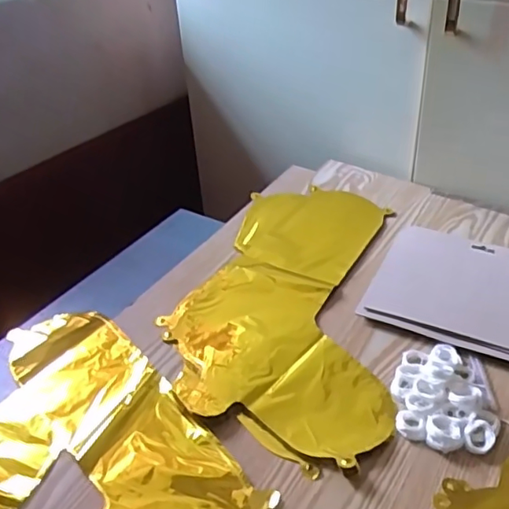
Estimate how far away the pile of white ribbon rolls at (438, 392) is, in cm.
50.8
